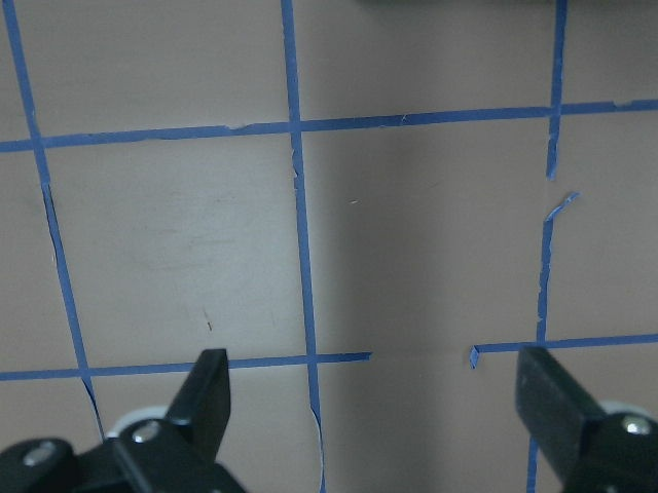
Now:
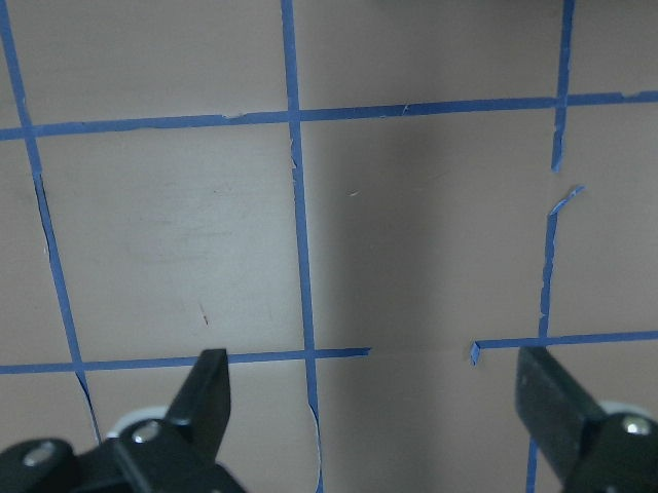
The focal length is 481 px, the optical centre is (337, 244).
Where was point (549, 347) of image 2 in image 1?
[548, 349]
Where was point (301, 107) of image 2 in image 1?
[302, 118]
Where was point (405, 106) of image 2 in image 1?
[403, 116]
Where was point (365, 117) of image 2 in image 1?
[364, 127]
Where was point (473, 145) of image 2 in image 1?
[470, 153]
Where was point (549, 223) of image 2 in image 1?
[545, 229]
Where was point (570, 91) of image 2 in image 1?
[563, 101]
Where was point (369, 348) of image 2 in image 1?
[370, 353]
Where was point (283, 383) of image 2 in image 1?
[285, 388]
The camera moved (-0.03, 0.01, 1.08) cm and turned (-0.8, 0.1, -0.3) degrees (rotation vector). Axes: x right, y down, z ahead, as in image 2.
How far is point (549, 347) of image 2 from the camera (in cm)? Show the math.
Same point in image 1: (548, 349)
Lens distortion: small
Without the rotation = (548, 349) rotated by (0.8, -0.1, 0.3) degrees = (546, 343)
Shift in y = 343 - 347 = -4 px, too small to triangulate
Depth by eye ≈ 49.3 cm
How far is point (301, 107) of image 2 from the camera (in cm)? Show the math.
Same point in image 1: (302, 118)
Lens distortion: small
Without the rotation = (302, 118) rotated by (0.8, -0.1, 0.3) degrees = (302, 111)
Shift in y = 111 - 107 = 4 px, too small to triangulate
Depth by eye ≈ 42.4 cm
